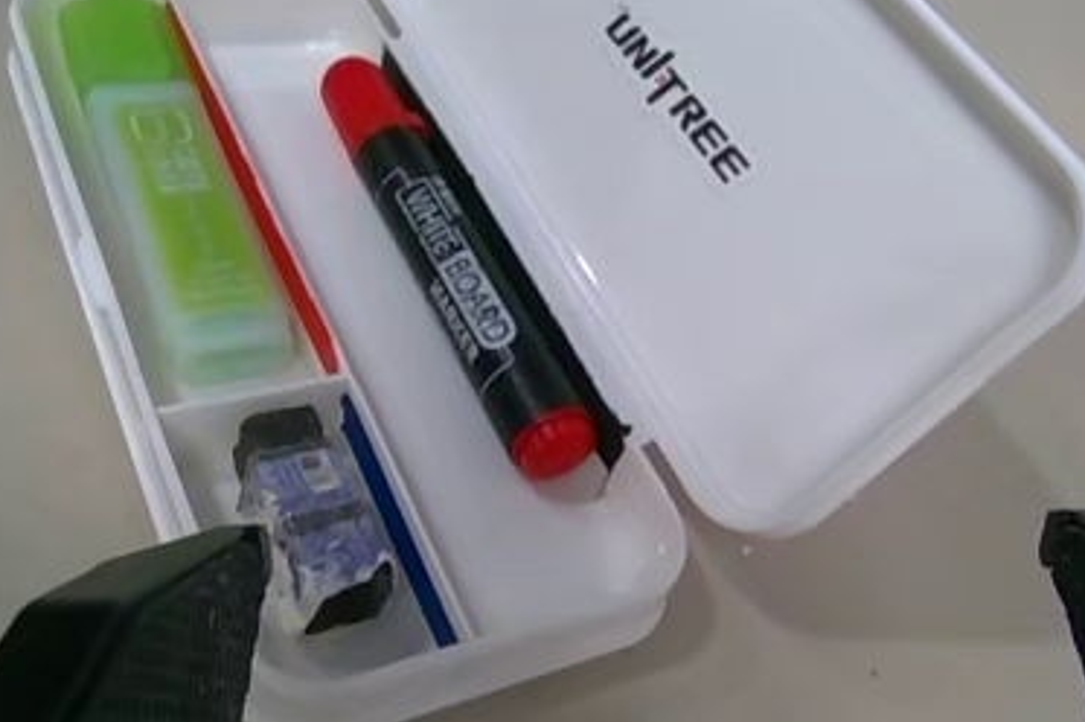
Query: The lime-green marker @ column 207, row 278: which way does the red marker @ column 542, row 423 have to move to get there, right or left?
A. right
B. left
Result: B.
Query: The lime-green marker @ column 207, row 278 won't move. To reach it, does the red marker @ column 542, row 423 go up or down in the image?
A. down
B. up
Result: B.
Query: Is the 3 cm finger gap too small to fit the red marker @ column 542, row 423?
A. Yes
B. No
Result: B.
